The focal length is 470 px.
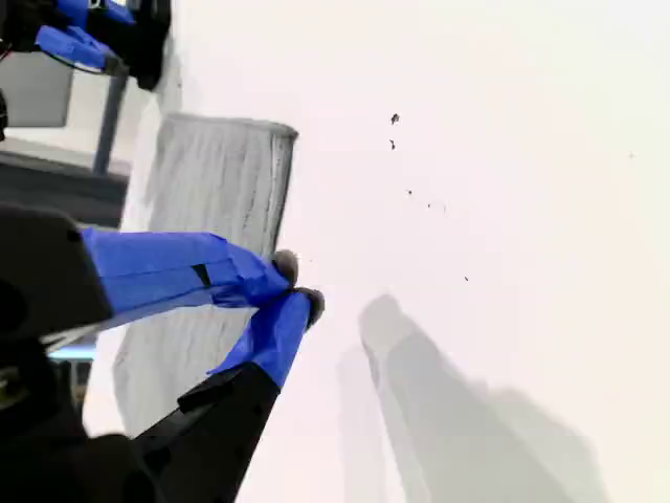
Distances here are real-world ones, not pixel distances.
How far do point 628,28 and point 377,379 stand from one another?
0.368ft

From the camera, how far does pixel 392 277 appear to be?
15.1cm

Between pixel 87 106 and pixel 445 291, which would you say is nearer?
pixel 445 291

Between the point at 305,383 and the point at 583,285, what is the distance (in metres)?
0.114

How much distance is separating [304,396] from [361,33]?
0.144m

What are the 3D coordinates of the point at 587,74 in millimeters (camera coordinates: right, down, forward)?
(56, -39, 107)

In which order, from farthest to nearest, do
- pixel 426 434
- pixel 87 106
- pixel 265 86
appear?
pixel 87 106 → pixel 265 86 → pixel 426 434

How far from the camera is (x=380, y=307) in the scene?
0.503 feet

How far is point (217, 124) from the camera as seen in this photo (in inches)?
12.27

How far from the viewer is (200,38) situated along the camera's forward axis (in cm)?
38.5

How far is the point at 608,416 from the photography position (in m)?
0.093

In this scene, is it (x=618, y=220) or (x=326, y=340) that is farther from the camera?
(x=326, y=340)

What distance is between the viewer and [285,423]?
0.622ft

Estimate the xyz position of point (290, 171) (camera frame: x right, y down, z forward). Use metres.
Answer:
(-0.023, -0.037, 0.220)

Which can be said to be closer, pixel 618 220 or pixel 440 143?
pixel 618 220

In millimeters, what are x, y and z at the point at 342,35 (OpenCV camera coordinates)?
(2, -90, 199)

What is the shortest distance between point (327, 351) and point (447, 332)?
0.058m

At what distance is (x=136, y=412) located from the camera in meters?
0.367

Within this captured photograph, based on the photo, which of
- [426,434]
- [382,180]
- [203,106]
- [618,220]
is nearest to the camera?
[618,220]

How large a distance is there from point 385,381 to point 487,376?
3.8cm

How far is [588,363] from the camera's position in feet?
0.319

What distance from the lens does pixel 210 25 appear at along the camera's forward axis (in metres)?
0.366

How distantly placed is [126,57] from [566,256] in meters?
0.546
